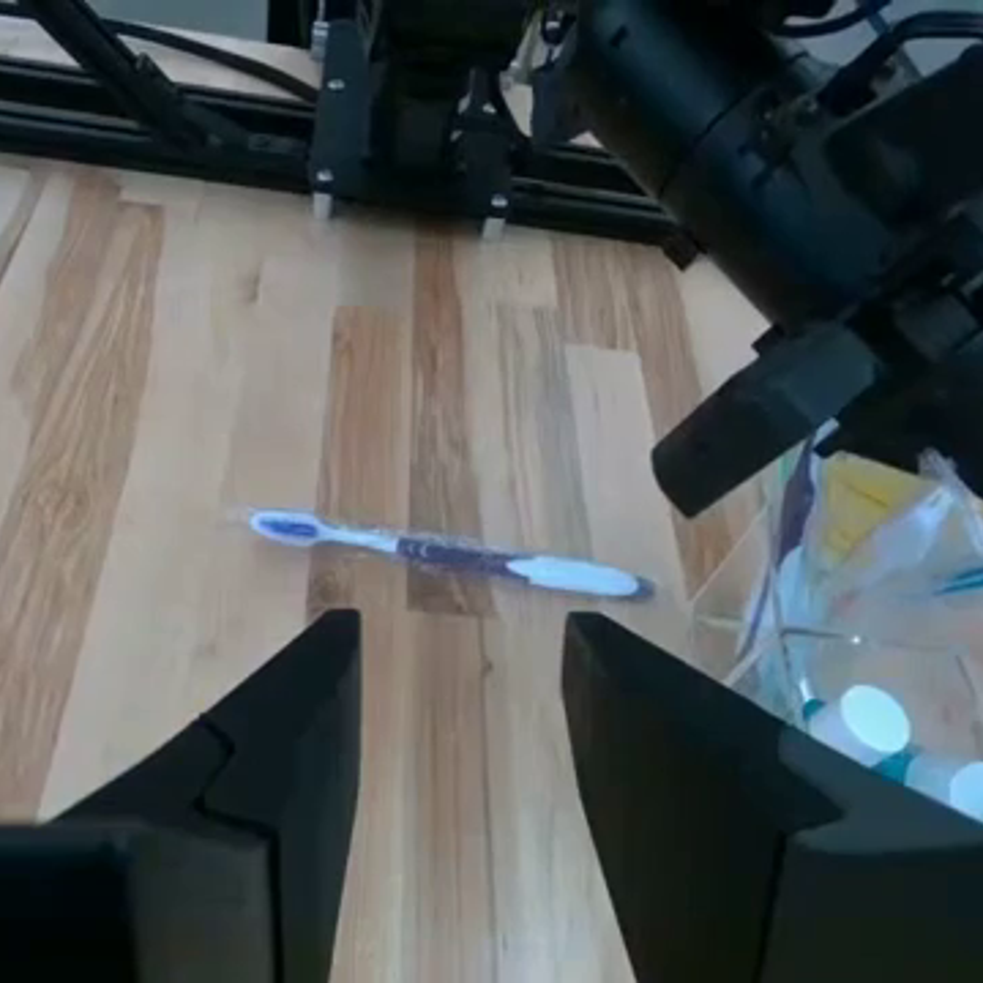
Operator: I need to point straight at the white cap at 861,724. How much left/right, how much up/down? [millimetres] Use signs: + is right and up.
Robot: [+139, -107]
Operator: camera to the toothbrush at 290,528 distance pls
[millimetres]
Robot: 396
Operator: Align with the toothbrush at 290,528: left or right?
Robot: left
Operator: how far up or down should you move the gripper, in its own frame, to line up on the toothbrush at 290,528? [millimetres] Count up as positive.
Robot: -98
